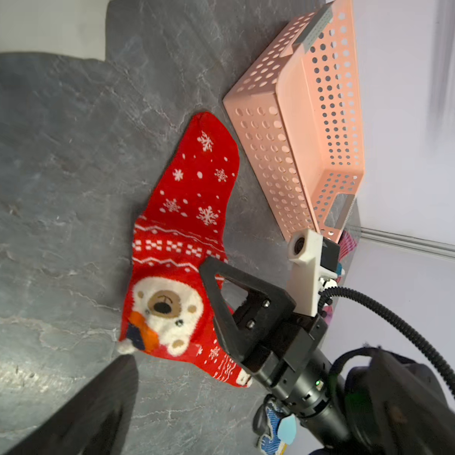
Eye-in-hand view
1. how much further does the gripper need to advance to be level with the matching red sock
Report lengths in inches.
3.8in.
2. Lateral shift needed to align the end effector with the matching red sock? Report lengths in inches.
Left 2.7in.
